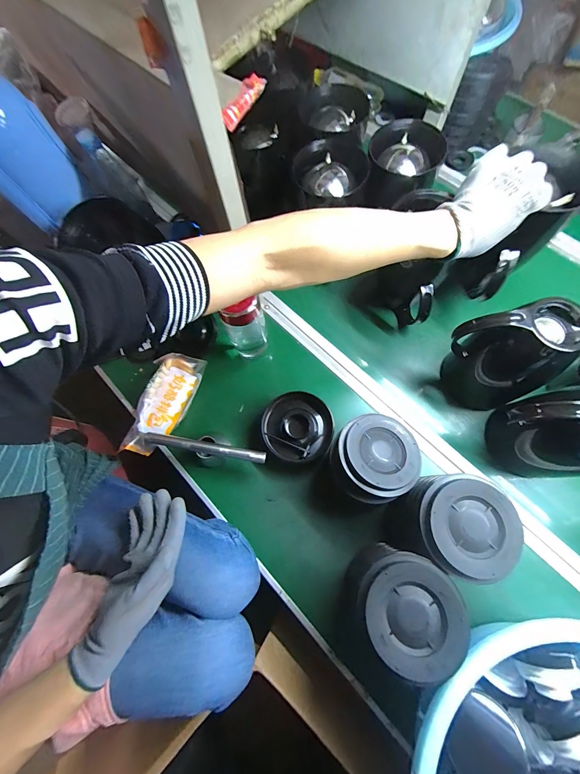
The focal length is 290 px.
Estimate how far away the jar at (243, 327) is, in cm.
50.3
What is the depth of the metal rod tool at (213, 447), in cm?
47.6
